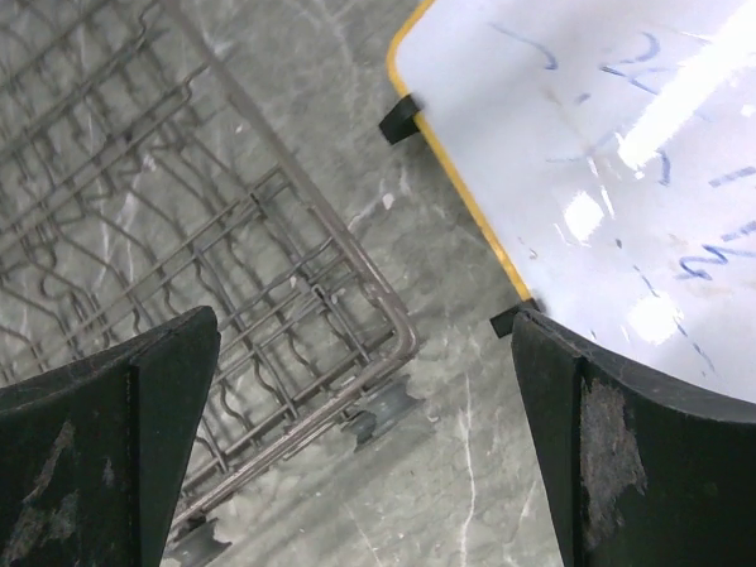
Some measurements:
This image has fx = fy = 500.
Along the approach direction, how far is the dish rack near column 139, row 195 past the fingertips? Reply in plain English.
Approximately 200 millimeters.
How far left or right should I steer the arm to line up with the dish rack? Reply in plain English.
That's 187 millimeters left.
